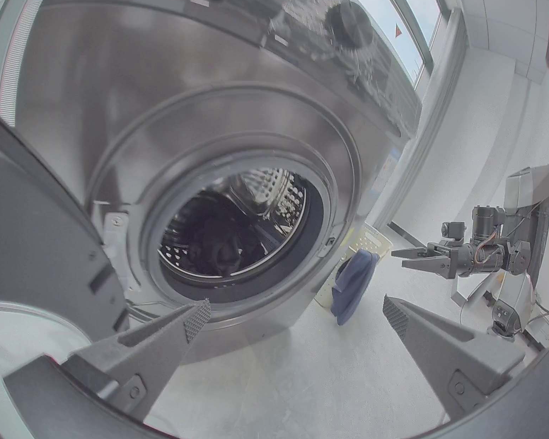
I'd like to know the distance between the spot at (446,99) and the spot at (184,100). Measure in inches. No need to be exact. 103
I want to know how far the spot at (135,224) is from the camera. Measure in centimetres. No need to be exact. 17
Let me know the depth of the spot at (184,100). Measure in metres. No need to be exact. 0.13
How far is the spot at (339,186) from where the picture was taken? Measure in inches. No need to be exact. 12
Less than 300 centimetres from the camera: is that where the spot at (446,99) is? yes
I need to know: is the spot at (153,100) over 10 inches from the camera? no
